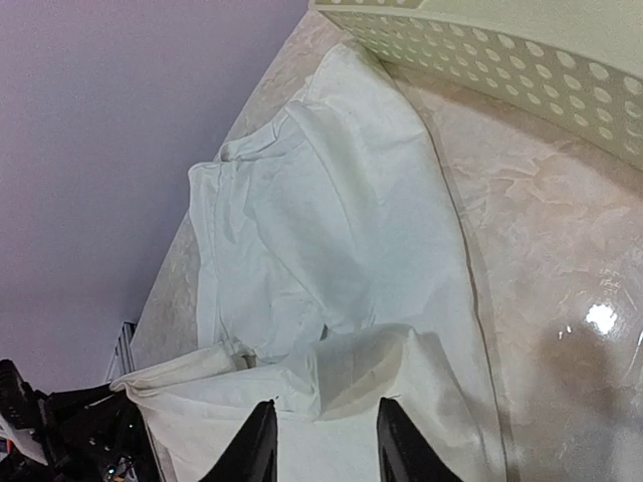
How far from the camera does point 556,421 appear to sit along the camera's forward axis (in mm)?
121

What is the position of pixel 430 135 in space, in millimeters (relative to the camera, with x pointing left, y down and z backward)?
(-73, -71, -219)

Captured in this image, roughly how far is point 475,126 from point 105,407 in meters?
0.367

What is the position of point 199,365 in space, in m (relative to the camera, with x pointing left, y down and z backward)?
(0.104, 0.105, -0.263)

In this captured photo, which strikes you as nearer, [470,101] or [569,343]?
[569,343]

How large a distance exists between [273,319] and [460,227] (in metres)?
0.157

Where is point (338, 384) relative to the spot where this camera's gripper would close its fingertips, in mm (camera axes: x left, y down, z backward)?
(-7, 25, -81)

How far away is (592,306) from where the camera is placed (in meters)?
0.126

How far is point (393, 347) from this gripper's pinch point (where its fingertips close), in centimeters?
8.4

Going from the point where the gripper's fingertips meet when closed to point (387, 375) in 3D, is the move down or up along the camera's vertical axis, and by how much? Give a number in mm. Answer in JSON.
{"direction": "down", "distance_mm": 19}

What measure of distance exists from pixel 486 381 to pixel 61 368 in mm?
754

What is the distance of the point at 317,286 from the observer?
21.3 cm

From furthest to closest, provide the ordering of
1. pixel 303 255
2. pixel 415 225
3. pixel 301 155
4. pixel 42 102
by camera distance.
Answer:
1. pixel 42 102
2. pixel 301 155
3. pixel 303 255
4. pixel 415 225

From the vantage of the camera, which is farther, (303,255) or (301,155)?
(301,155)

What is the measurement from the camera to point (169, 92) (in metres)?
0.417

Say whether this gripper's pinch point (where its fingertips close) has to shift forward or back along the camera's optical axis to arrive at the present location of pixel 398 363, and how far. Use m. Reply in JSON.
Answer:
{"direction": "forward", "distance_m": 0.076}

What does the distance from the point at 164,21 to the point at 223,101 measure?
0.151m

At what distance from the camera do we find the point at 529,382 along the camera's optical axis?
137mm

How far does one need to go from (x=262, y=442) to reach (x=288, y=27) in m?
0.530

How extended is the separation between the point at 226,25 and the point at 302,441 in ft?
1.642

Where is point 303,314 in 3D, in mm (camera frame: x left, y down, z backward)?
(14, 54, -245)

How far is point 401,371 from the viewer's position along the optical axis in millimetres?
168

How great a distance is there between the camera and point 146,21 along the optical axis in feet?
1.143

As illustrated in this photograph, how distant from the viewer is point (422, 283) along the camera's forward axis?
0.183 metres

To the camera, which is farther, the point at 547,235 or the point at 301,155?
the point at 301,155

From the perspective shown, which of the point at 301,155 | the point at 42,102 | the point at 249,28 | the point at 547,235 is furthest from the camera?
the point at 249,28

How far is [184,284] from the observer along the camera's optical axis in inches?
16.35
